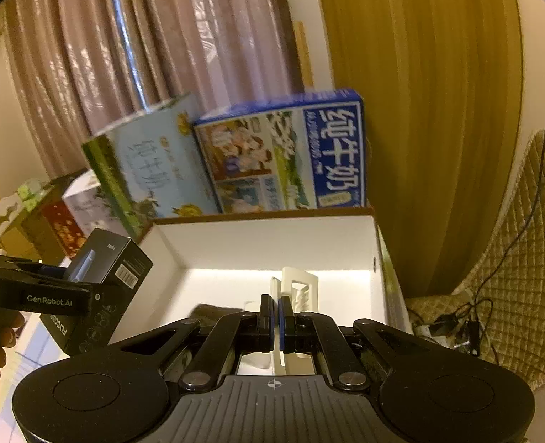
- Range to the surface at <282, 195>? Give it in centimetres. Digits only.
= 48.5
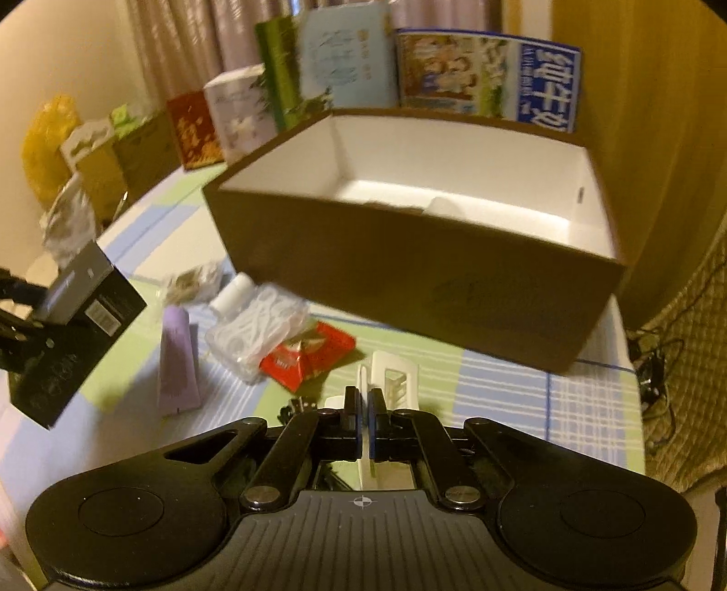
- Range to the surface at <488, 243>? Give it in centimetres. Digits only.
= 19.4
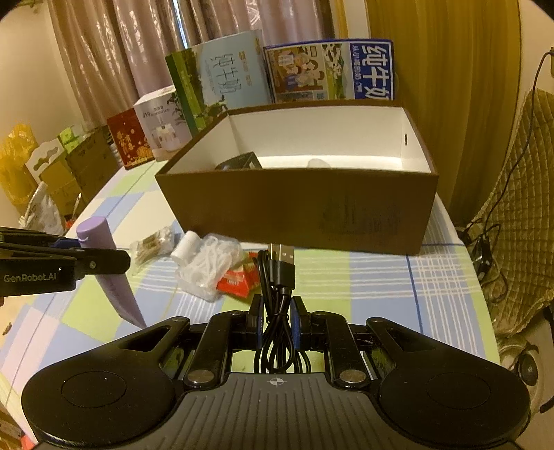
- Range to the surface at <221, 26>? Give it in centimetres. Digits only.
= 103.6
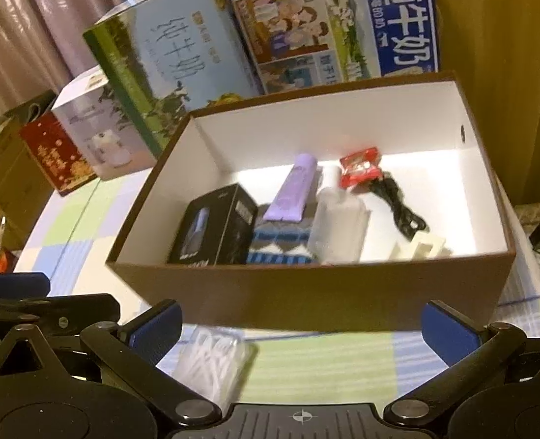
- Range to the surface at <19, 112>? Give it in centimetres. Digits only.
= 142.5
